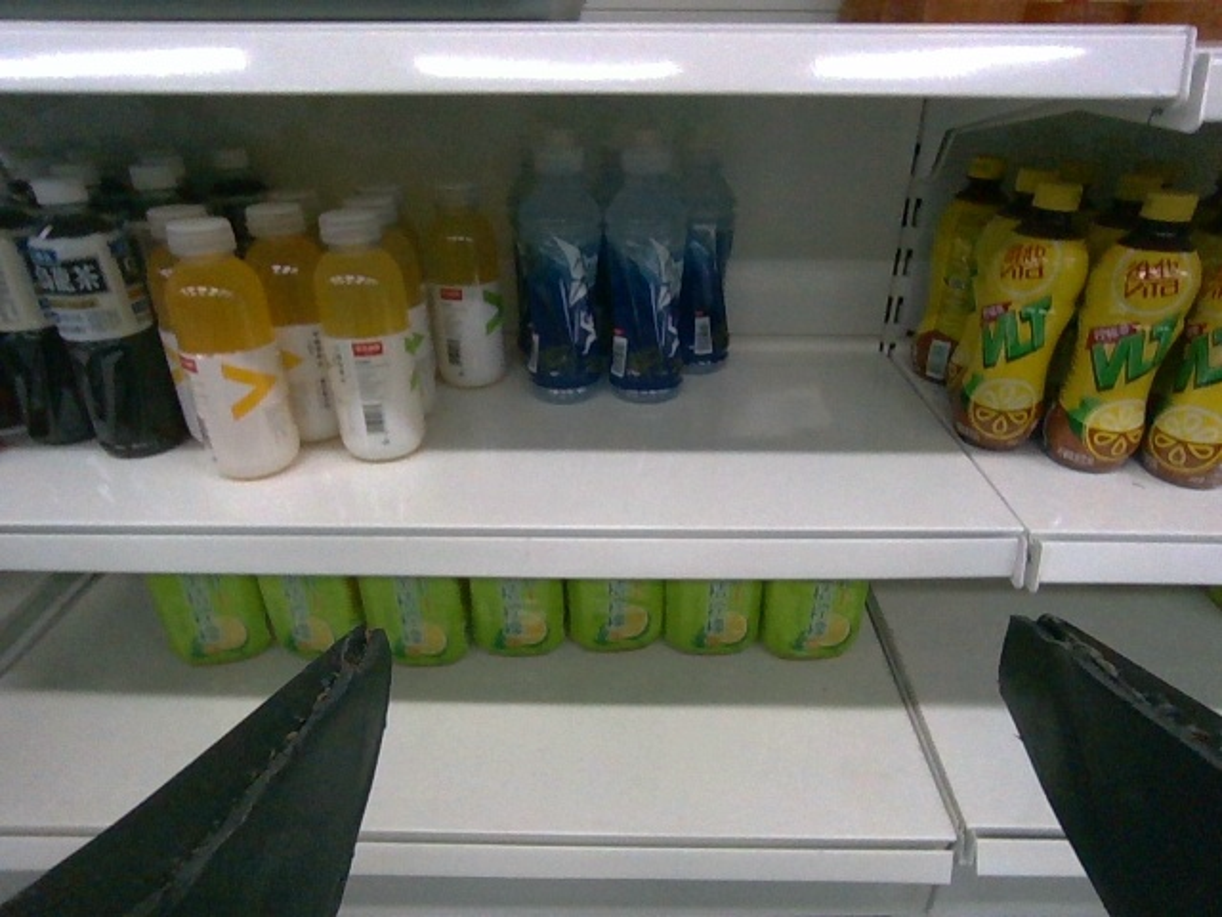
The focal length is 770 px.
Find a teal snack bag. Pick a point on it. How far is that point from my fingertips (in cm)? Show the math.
Where the fingertips would meet: at (692, 645), depth ≈ 10.1 cm
Teal snack bag: at (417, 610), depth ≈ 71.6 cm
Ahead = object depth - fingertip depth = 71.6 - 10.1 = 61.5 cm
Right of the fingertips ≈ -20.3 cm
Down from the fingertips ≈ 10.7 cm
Straight-line distance = sqrt(ahead^2 + right^2 + down^2) = sqrt(61.5^2 + (-20.3)^2 + 10.7^2) = 65.6 cm
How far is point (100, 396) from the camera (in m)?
0.58
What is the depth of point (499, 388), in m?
0.72
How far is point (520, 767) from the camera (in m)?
0.66
